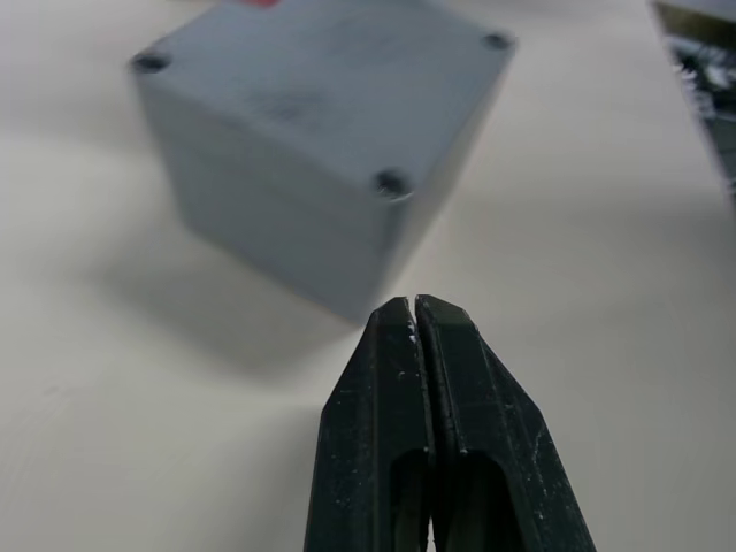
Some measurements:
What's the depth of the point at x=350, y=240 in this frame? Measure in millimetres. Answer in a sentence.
The range from the camera to the point at x=350, y=240 is 116mm.

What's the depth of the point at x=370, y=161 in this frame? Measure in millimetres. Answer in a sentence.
The range from the camera to the point at x=370, y=161 is 101mm.

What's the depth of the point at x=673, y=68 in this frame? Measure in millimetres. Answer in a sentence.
The range from the camera to the point at x=673, y=68 is 299mm.

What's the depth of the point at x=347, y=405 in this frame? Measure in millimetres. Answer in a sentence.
The range from the camera to the point at x=347, y=405 is 63mm.

